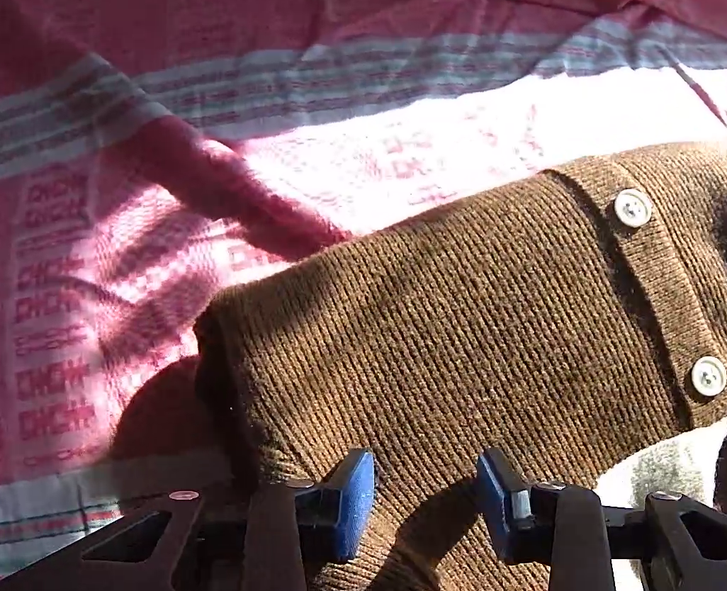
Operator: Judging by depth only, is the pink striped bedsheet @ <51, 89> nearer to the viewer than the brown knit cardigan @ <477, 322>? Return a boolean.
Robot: False
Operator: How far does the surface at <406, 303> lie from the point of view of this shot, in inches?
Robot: 6.7
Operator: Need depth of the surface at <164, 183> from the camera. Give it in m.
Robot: 0.248
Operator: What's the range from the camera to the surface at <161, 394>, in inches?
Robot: 7.8
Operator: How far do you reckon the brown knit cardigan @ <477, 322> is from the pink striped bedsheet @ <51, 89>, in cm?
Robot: 30.2
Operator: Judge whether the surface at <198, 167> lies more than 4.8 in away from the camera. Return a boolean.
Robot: True
